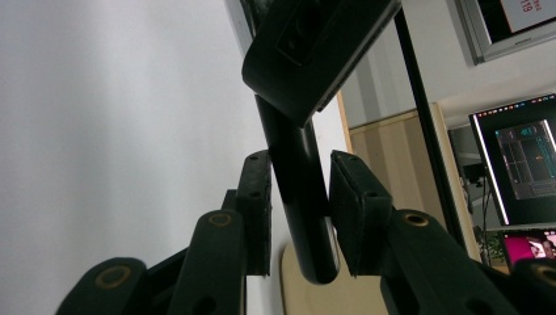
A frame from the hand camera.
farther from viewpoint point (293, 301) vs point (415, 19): Point (415, 19)
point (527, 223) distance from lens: 133.3 cm
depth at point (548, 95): 132.0 cm
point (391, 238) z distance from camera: 6.2 cm
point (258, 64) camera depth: 6.8 cm
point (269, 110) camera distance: 8.0 cm
